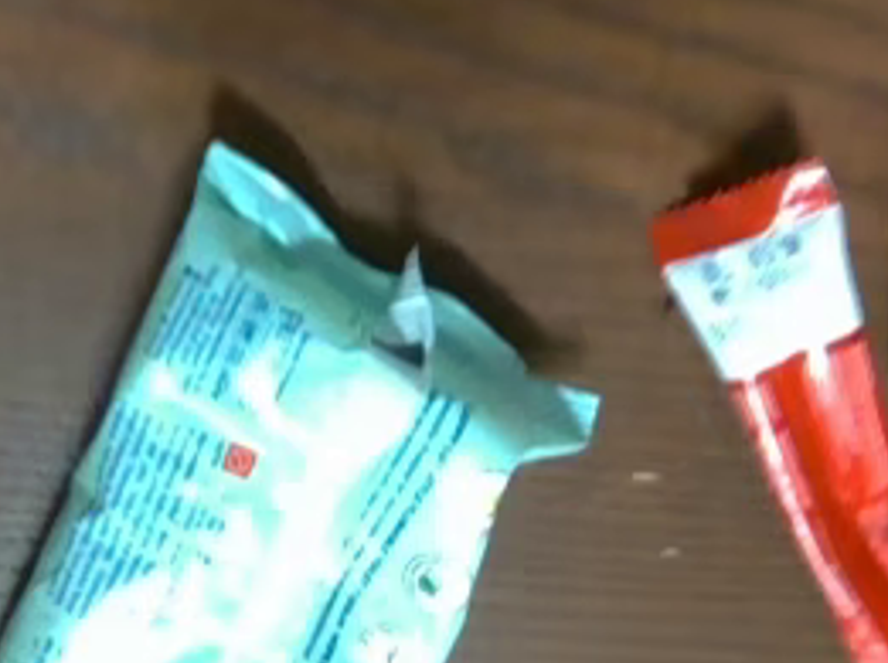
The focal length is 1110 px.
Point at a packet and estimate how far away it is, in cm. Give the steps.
Position in the image: (324, 423)
Edge pixels: (86, 459), (454, 636)
Apparent size = √((454 − 86)² + (636 − 459)²) = 408 px
Actual size ≈ 7.3 cm
Distance from the camera = focal length × actual size ÷ apparent size = 1110 × 7.3 ÷ 408 = 19.9 cm
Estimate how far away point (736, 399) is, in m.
0.216
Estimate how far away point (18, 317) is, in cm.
20.4
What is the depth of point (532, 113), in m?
0.209
